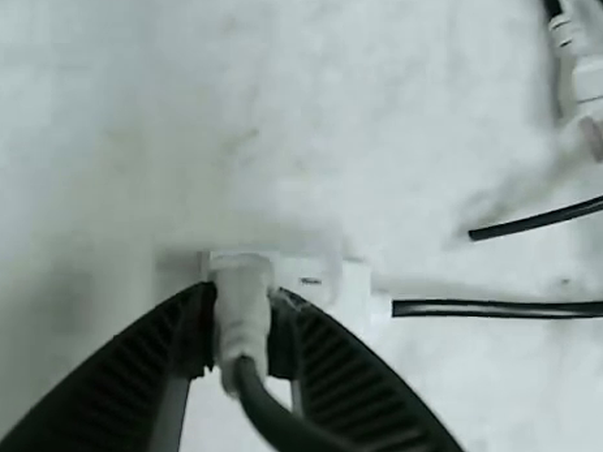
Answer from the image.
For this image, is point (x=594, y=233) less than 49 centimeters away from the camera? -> Yes.
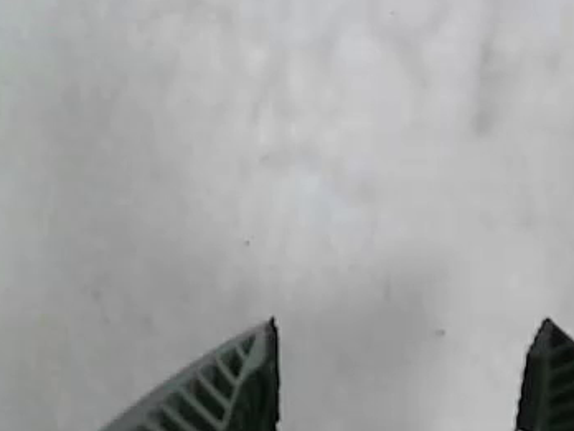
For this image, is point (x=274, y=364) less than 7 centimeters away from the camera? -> No.
